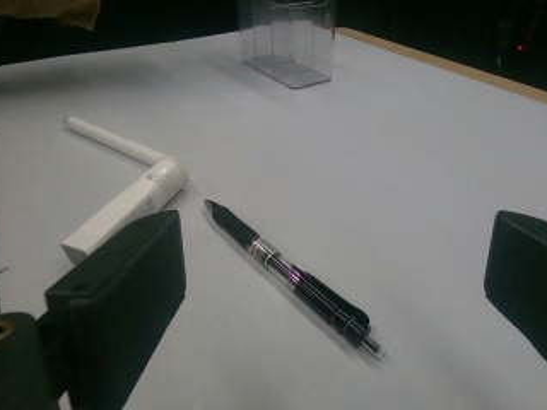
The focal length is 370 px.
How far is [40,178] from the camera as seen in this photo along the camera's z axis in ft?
0.966

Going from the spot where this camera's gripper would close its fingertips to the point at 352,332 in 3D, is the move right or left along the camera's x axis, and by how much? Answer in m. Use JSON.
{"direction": "right", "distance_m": 0.022}

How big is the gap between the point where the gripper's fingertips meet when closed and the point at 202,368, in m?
0.100

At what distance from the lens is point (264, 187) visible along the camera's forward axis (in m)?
0.279

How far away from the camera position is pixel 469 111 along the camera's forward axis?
0.378 meters

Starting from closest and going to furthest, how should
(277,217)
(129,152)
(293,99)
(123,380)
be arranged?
(123,380) < (277,217) < (129,152) < (293,99)

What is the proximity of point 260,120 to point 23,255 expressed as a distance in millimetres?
225

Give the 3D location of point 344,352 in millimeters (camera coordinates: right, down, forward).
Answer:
(33, 69, 172)

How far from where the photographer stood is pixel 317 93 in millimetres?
421

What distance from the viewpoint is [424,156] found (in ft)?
1.017

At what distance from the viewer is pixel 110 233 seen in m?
0.216

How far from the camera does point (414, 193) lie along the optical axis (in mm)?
268

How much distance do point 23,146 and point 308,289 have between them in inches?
11.46

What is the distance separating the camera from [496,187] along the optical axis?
27.3cm

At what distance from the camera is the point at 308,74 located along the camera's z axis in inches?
17.02

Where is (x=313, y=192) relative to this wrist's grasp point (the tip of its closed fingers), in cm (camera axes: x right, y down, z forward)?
(1.4, -1.6, 16.0)

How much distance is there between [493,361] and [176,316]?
153 millimetres

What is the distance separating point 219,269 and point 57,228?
115 mm

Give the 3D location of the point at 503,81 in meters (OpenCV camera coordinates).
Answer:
(0.318, -0.171, 0.491)

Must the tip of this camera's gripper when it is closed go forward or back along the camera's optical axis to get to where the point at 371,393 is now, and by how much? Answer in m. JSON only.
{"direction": "forward", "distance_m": 0.045}

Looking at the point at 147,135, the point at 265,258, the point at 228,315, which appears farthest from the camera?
the point at 147,135

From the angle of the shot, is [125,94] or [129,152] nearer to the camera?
[129,152]

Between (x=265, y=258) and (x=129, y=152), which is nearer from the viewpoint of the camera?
(x=265, y=258)

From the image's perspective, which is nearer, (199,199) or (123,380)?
(123,380)

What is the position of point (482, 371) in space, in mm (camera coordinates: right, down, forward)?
(95, 75, 161)

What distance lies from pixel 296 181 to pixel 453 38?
1.561m

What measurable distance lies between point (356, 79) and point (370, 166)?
0.663ft
